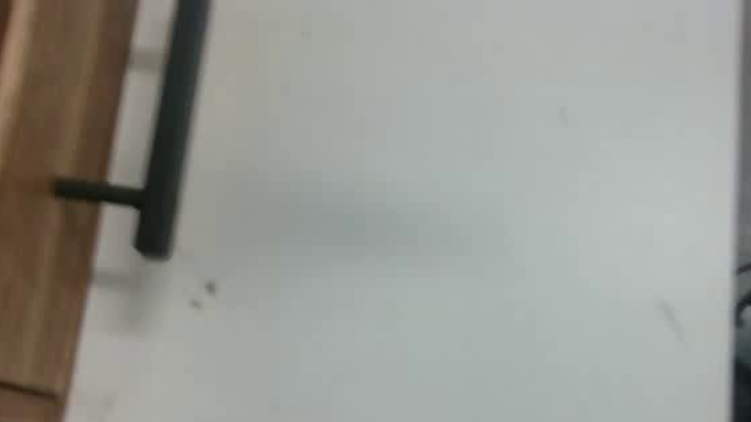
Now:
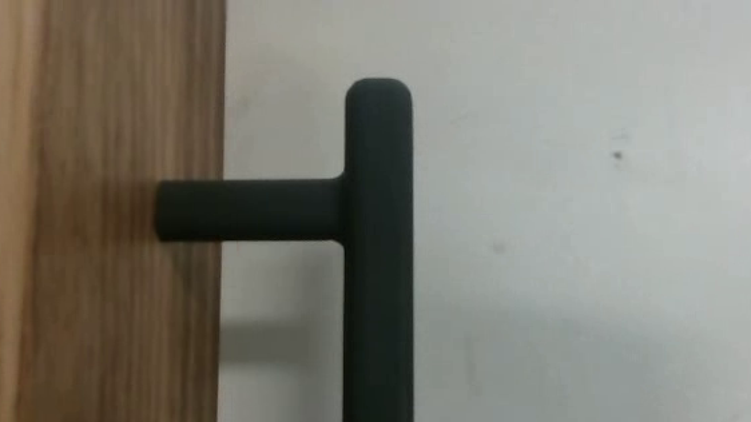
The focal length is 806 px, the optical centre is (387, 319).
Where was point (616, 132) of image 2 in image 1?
out of view
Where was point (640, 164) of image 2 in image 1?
out of view
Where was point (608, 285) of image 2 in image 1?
[372, 44]
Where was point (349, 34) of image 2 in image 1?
out of view
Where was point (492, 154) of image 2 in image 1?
out of view
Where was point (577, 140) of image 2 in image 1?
out of view
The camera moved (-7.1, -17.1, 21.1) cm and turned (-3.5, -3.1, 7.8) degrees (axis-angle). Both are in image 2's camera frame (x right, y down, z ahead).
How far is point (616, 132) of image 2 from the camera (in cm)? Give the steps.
In image 1: out of view, so can't triangulate
Depth ~ 23.8 cm
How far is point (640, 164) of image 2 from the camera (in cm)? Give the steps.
In image 1: out of view, so can't triangulate
Depth ~ 23.7 cm
